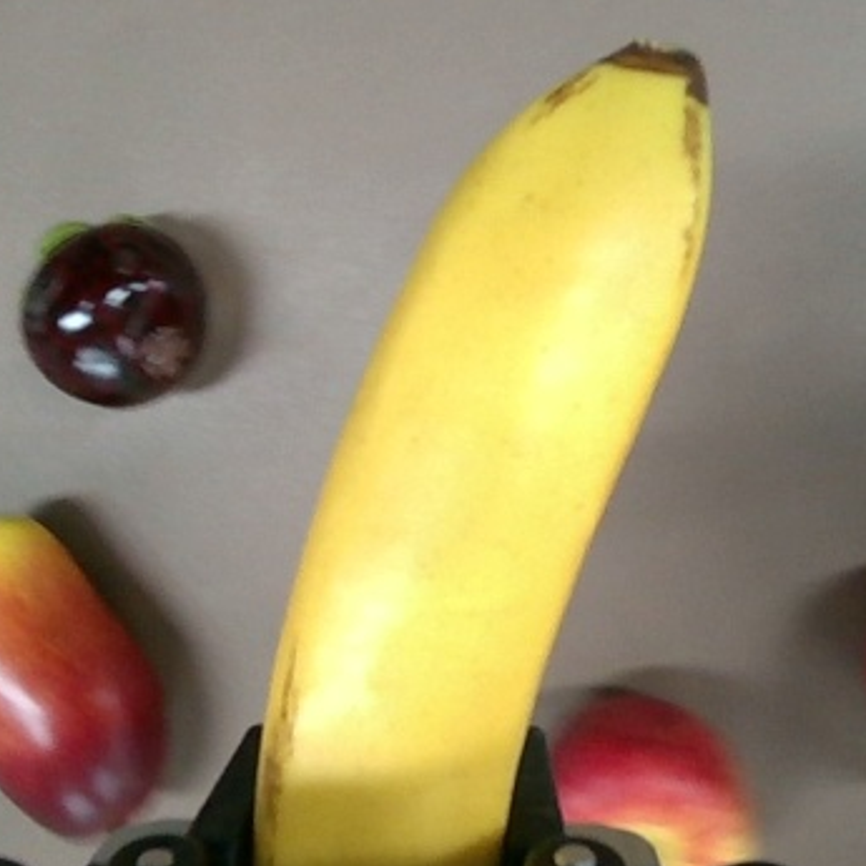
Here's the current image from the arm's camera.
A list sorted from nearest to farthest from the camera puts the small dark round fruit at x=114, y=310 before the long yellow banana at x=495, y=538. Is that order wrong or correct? wrong
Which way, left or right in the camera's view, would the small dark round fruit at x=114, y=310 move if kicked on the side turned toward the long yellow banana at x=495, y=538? left
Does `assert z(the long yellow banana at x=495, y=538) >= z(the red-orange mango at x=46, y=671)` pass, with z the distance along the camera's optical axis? no
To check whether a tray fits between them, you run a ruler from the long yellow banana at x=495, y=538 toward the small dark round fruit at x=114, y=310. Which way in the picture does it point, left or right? left
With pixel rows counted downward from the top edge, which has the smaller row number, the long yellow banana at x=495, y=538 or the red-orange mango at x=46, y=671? the long yellow banana
